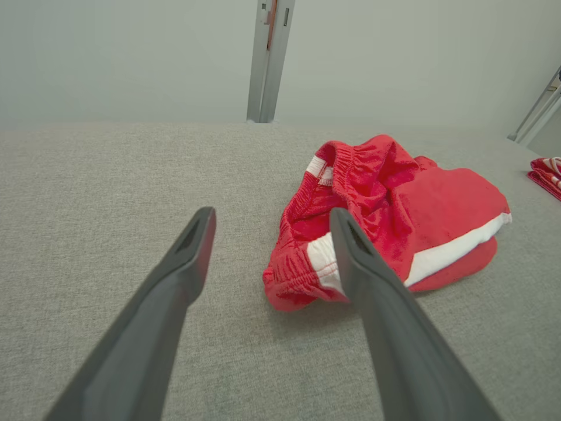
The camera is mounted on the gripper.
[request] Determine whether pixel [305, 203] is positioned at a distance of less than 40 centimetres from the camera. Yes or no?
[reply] yes
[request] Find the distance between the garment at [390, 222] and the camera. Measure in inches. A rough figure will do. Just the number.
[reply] 9
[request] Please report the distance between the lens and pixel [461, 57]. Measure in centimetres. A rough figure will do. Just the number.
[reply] 81
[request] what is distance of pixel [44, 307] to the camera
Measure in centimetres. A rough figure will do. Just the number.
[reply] 17
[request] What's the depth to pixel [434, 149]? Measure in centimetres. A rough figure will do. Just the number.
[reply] 47
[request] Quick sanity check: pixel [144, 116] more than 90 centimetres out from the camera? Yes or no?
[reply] no
